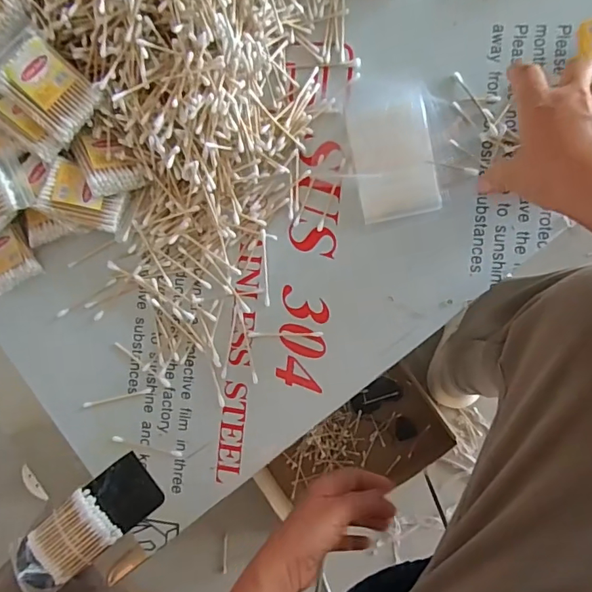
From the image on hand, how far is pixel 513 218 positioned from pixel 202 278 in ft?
0.958

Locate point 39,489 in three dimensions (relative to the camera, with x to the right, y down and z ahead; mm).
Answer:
(-583, 441, 1100)

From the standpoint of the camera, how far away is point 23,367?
0.511 meters

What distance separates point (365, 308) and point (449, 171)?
0.144 metres

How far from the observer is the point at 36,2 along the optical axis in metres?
0.450

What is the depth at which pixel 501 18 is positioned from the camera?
1.527 feet

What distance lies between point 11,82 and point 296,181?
0.847 ft

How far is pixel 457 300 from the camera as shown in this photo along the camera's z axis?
447mm

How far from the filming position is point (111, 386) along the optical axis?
0.491 m

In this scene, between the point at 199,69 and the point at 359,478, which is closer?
the point at 199,69

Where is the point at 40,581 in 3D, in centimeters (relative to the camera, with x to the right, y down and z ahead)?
(-25.0, 28.0, 46.9)

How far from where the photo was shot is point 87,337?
49.8 cm

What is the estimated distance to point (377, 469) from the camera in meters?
0.886

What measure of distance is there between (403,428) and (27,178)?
0.695m

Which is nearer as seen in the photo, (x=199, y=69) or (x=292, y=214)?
(x=199, y=69)

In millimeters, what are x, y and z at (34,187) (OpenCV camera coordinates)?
(-244, -100, 470)

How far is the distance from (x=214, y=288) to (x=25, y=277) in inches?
7.68

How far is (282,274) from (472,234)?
0.178m

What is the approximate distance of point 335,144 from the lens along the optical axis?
47.2 cm

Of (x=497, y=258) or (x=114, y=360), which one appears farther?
(x=114, y=360)

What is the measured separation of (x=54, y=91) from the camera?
1.465ft
